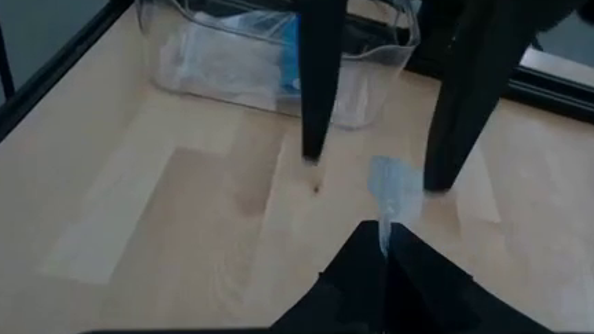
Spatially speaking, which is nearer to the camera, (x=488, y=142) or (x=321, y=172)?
(x=321, y=172)

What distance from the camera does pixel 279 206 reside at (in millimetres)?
363

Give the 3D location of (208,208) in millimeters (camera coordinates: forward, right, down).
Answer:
(348, -67, 31)

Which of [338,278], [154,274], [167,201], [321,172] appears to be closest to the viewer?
[338,278]

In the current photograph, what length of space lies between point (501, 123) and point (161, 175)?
1.305 ft

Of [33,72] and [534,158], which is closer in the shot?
[33,72]

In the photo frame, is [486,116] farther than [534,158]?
No

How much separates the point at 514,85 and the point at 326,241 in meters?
0.389

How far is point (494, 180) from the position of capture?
44.5 cm

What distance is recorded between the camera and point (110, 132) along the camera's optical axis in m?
0.381

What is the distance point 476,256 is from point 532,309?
0.060 metres

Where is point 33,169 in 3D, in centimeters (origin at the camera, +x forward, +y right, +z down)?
(34.0, -19.0, 0.2)

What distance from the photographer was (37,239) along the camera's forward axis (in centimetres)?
30.3

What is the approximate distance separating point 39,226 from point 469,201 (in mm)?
353

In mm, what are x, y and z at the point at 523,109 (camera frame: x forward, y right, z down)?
(561, 299, -76)

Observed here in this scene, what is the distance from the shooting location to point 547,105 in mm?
571

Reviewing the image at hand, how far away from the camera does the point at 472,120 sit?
0.101m

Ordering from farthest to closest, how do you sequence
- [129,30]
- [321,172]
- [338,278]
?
[129,30]
[321,172]
[338,278]

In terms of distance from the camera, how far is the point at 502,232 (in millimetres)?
396

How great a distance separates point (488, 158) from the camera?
47.0 cm

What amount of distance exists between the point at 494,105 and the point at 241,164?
0.301 metres

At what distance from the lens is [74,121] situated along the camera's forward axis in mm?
382

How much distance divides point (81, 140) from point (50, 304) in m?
0.140
